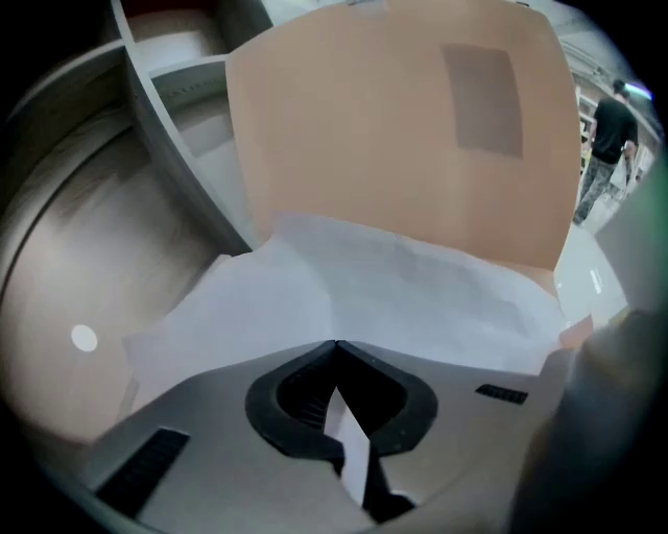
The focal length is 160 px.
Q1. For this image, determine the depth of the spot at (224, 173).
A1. 25.8cm

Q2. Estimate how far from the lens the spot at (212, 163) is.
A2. 23.1cm

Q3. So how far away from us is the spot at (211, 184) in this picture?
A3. 24.3cm

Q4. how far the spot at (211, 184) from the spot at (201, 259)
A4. 14.9cm

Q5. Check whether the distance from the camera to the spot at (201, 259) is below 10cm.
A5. No

